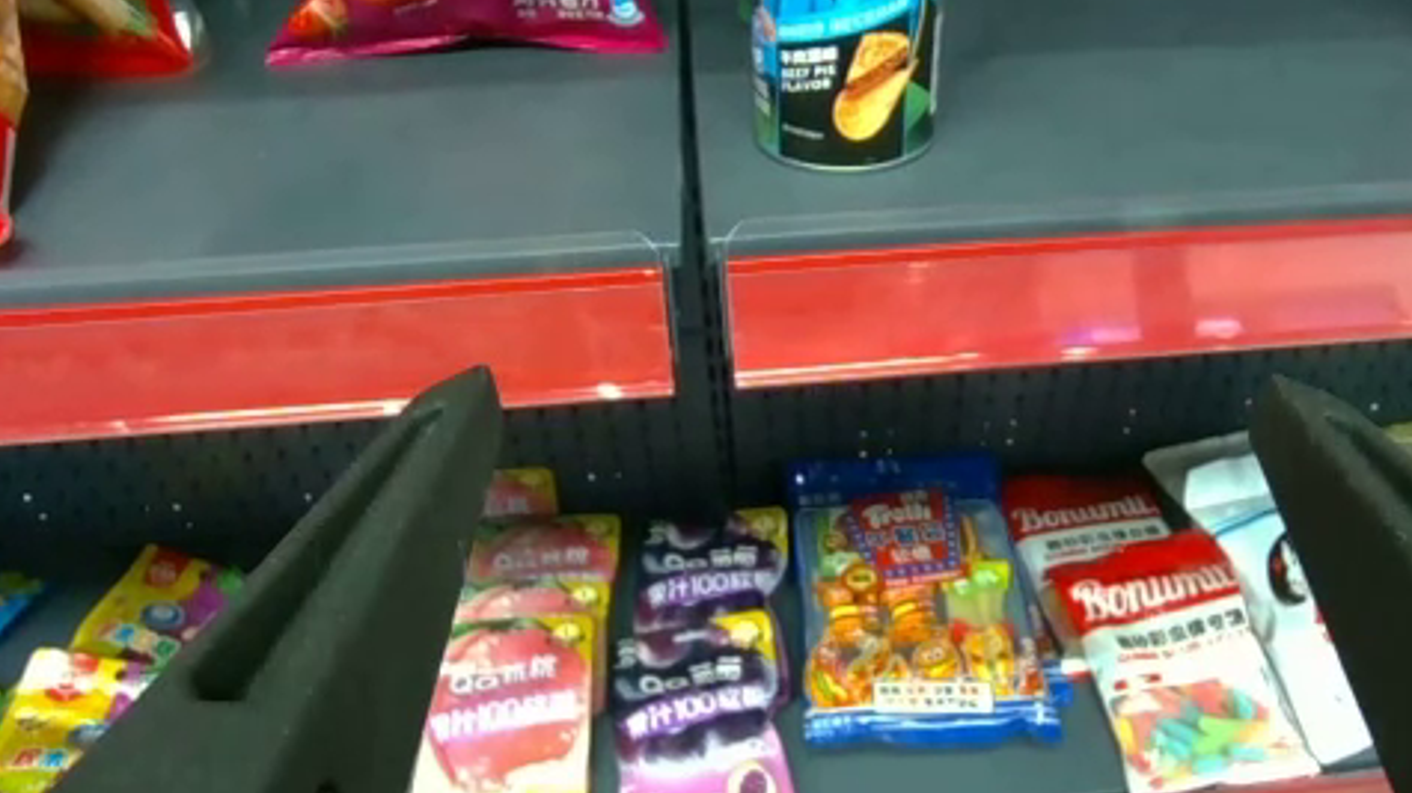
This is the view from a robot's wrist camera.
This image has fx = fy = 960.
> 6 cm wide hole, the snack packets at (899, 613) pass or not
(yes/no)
no
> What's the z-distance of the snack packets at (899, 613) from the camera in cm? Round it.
about 66 cm
